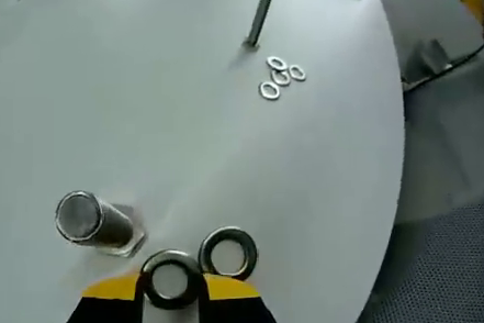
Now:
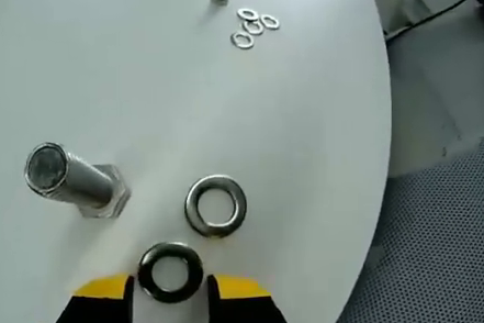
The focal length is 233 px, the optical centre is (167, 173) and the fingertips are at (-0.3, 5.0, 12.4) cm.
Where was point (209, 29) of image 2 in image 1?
[237, 75]
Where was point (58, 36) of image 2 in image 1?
[87, 60]
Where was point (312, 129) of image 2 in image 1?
[325, 184]
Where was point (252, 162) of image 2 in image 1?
[267, 216]
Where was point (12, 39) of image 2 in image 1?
[40, 51]
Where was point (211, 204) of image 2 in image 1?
[224, 254]
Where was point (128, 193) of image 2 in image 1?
[146, 236]
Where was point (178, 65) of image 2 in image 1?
[205, 111]
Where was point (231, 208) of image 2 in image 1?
[242, 258]
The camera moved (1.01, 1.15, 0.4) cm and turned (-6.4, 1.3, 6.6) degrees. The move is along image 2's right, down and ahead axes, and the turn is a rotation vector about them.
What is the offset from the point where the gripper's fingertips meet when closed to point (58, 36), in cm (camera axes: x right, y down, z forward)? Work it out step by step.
In image 1: (87, 60)
Lens distortion: too large to triangulate
Depth by eye ≈ 16.2 cm
Right of the camera ≈ -9.5 cm
Down from the camera ≈ -11.9 cm
Offset = (right, down, depth) − fingertips = (-9.5, -11.9, 16.2) − (-0.3, 5.0, 12.4) = (-9.2, -16.9, 3.8) cm
If I closed now, would that point be between the fingertips? no
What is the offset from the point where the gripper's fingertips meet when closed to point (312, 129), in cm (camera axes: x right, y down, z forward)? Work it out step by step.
In image 1: (325, 184)
Lens distortion: too large to triangulate
Depth by eye ≈ 14.0 cm
Right of the camera ≈ 10.3 cm
Down from the camera ≈ -3.1 cm
Offset = (right, down, depth) − fingertips = (10.3, -3.1, 14.0) − (-0.3, 5.0, 12.4) = (10.6, -8.1, 1.6) cm
If I closed now, would that point be between the fingertips? no
